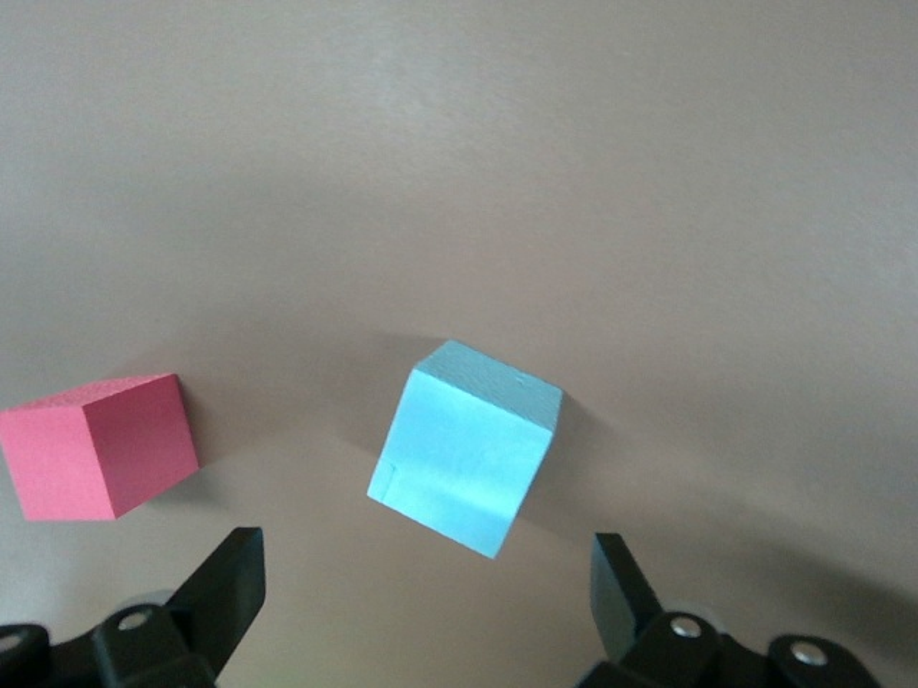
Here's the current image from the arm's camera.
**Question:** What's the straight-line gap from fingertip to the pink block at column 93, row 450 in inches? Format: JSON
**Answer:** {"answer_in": 7.6}

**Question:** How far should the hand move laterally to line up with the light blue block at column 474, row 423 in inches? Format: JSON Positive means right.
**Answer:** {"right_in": 0.6}

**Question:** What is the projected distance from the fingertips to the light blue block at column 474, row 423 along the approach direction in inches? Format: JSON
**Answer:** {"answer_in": 2.0}

